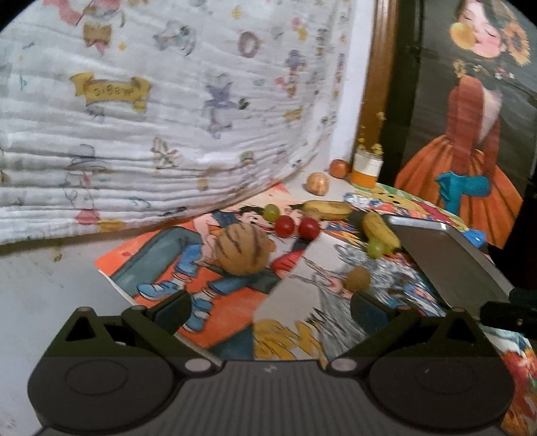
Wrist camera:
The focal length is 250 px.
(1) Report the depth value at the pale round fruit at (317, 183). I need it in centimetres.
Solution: ~52.6 cm
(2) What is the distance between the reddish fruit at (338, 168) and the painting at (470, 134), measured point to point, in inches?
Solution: ~23.8 in
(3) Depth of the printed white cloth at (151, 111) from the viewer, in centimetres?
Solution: ~17.9 cm
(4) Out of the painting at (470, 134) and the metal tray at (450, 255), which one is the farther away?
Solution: The painting
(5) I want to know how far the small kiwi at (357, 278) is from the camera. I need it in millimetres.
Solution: ~237 mm
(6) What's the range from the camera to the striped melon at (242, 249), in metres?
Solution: ~0.214 m
